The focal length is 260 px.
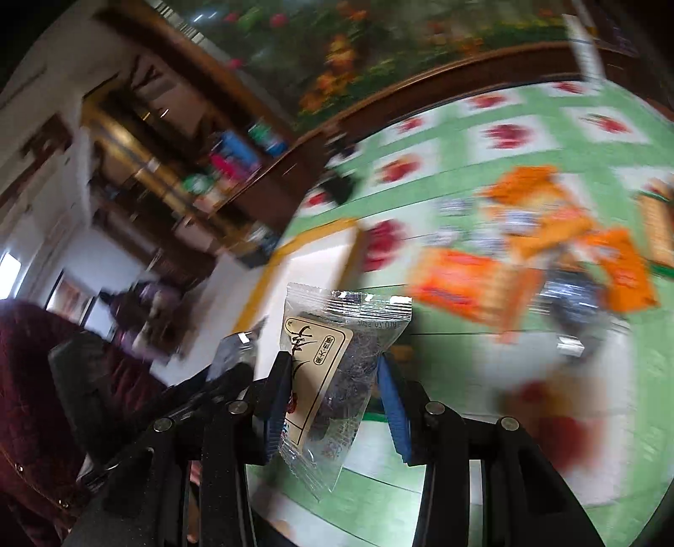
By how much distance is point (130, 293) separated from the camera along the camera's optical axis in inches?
97.23

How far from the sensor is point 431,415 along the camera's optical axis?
7.0cm

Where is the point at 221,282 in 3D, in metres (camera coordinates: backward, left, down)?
(-3.064, 1.406, -0.100)

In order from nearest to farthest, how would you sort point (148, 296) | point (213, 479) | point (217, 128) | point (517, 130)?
point (213, 479) < point (517, 130) < point (217, 128) < point (148, 296)

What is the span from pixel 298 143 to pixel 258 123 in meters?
0.291

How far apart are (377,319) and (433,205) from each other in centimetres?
24.8

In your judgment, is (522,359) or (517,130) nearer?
(522,359)

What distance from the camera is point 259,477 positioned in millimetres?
235

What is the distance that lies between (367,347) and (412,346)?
0.406ft

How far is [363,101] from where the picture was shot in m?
1.019

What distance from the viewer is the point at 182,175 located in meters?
1.730

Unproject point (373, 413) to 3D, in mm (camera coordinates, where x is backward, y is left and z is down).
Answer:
(-198, -34, 104)

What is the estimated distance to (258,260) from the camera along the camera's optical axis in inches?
94.90

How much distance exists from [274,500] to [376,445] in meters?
0.138

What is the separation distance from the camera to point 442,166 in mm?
340

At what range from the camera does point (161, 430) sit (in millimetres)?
59

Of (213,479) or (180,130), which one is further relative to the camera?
(180,130)
